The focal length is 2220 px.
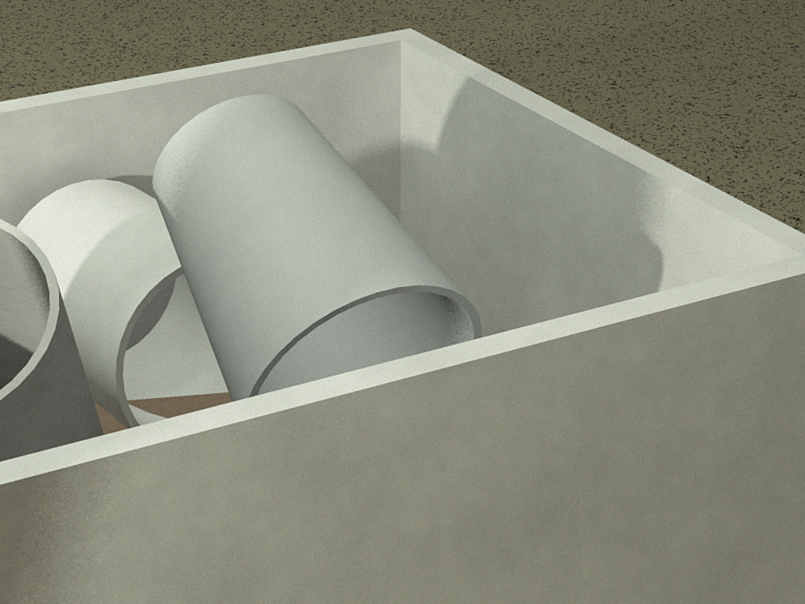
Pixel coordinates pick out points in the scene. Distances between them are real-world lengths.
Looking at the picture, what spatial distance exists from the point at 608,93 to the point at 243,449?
958mm

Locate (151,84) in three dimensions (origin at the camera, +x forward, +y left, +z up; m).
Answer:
(0.930, 0.105, 0.091)

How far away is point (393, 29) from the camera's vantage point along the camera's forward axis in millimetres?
1713

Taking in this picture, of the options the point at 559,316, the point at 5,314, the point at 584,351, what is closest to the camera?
the point at 584,351

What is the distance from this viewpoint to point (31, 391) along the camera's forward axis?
694 mm

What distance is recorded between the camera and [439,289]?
732mm

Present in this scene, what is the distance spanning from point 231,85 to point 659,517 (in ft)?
0.975

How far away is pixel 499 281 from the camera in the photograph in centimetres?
95.4

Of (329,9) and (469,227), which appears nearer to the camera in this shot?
(469,227)

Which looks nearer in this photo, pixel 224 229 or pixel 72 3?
pixel 224 229

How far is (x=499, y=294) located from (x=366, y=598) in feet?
0.894

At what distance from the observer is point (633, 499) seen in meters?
0.753

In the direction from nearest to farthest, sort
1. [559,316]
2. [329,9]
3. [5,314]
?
[5,314], [559,316], [329,9]

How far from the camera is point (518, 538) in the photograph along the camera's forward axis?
73.2 centimetres

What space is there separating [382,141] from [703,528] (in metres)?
0.293

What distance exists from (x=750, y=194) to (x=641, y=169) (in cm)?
57.8

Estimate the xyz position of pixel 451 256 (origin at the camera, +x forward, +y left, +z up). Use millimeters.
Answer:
(986, -22, 20)

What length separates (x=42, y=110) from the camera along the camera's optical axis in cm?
90.7

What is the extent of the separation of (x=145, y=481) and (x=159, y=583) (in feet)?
0.117

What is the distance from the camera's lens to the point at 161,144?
0.942 meters

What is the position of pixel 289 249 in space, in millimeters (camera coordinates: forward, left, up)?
(736, 37, 17)

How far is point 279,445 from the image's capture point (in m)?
0.667
